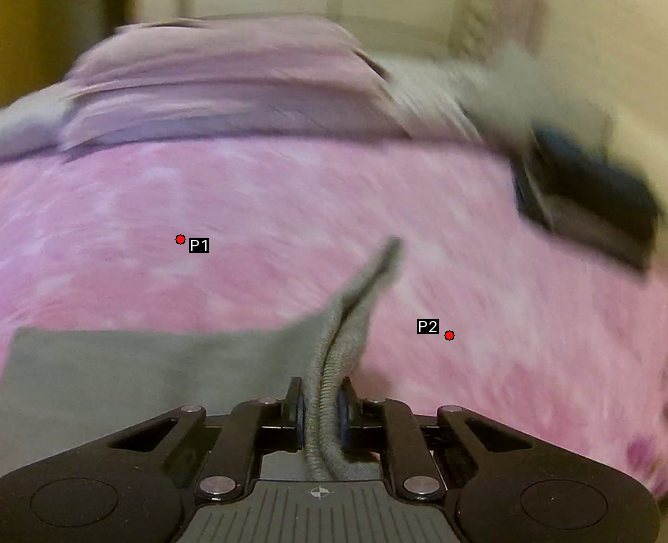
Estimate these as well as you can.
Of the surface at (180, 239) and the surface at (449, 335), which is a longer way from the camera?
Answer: surface at (180, 239)
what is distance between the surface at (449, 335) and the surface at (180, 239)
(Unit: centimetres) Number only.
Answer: 38
